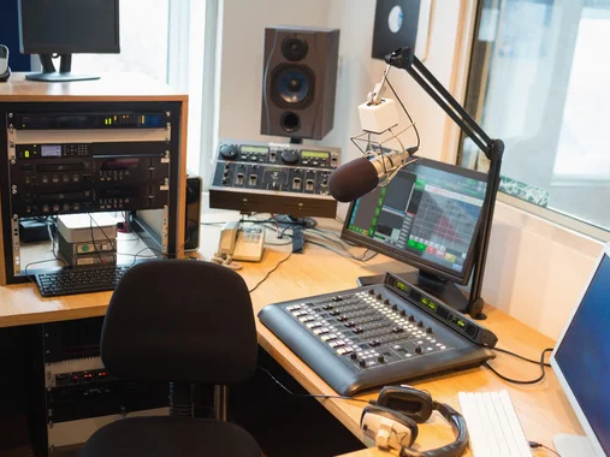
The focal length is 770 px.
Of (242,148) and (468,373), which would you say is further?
(242,148)

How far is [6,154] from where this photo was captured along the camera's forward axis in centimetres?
205

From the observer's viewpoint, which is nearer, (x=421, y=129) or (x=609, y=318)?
(x=609, y=318)

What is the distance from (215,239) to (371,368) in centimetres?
105

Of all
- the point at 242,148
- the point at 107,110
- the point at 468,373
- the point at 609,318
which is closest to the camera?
the point at 609,318

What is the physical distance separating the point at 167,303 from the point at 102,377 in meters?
0.51

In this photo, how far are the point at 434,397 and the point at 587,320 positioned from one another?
0.37 meters

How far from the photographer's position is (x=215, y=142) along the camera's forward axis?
312 cm

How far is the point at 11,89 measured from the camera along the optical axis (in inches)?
82.1

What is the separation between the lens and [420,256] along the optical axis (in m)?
2.21

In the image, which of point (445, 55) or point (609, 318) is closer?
point (609, 318)

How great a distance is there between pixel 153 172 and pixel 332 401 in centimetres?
96

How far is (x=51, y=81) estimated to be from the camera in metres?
2.25

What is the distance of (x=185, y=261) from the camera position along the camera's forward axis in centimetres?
189

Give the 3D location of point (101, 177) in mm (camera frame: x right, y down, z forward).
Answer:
(-580, -146, 2193)

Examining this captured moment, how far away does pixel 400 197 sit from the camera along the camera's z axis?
2273mm

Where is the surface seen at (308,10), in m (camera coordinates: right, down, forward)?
(0.01, -0.85, 2.98)

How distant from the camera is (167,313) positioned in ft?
6.20

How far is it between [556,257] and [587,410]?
0.64 metres

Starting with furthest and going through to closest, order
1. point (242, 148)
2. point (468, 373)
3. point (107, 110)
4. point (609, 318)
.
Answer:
1. point (242, 148)
2. point (107, 110)
3. point (468, 373)
4. point (609, 318)

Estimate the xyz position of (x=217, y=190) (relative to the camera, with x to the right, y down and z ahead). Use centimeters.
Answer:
(-28, -12, 245)

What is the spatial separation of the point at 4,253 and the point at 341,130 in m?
1.35

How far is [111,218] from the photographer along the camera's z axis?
242cm
